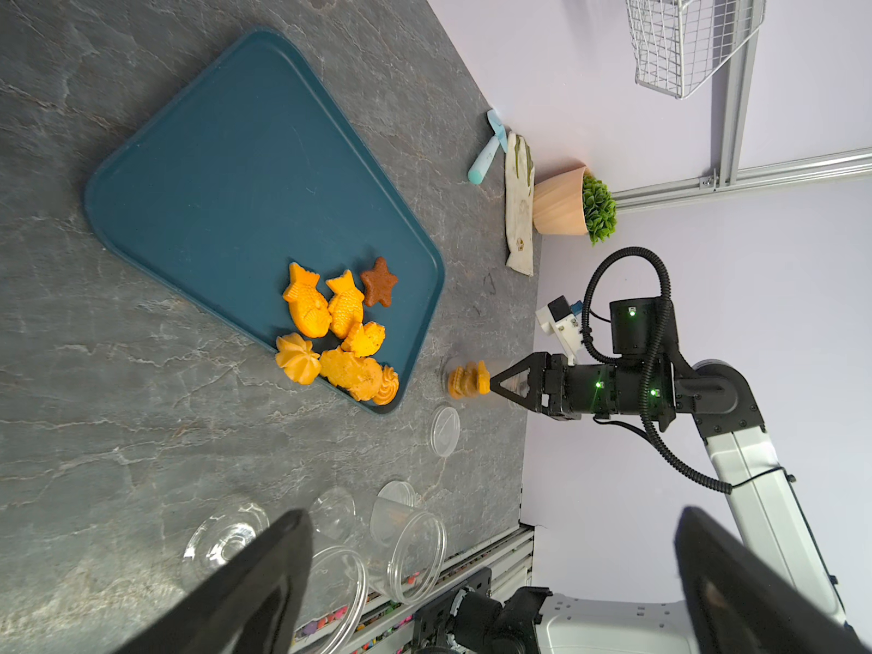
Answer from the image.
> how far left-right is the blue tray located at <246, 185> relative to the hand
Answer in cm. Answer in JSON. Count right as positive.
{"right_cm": -18.7}
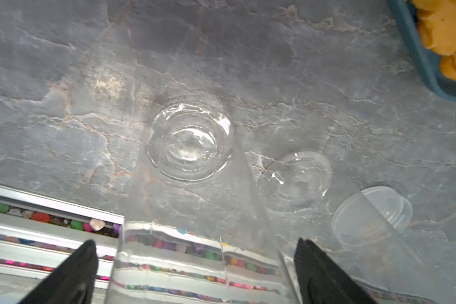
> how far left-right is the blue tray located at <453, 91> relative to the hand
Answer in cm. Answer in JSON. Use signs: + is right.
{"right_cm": 16.1}
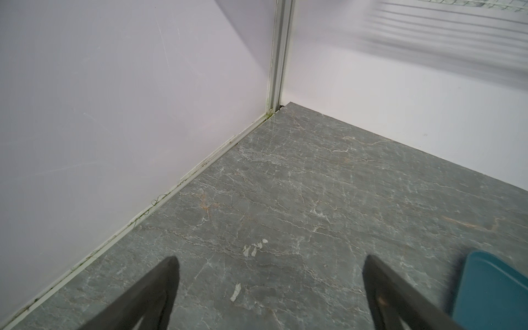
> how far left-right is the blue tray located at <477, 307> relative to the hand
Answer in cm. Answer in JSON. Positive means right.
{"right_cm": 25.8}
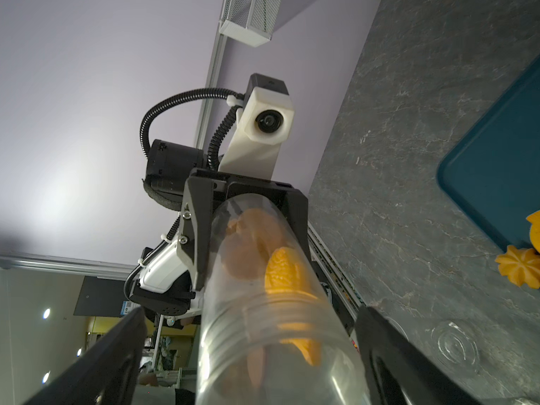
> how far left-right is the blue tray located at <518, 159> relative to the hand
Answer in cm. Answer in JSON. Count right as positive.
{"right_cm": 33.8}
